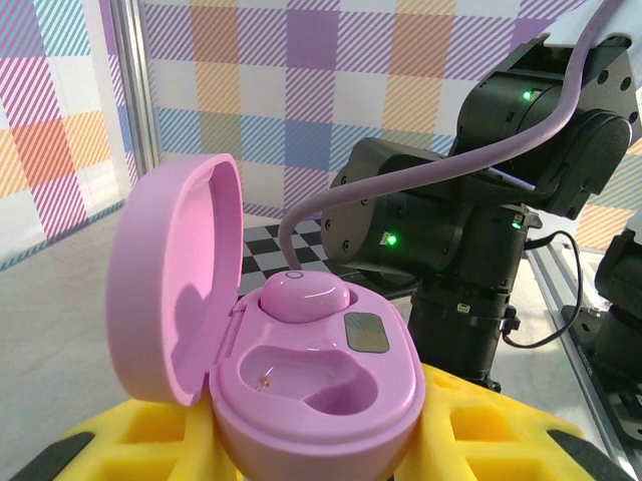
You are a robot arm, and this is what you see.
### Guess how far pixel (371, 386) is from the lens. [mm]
approximately 67 mm

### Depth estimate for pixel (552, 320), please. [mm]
approximately 485 mm

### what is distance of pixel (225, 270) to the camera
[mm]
approximately 101 mm

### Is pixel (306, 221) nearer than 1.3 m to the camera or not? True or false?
true

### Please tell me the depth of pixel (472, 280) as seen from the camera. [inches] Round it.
approximately 9 in

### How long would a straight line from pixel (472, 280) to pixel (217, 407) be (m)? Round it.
approximately 0.20 m

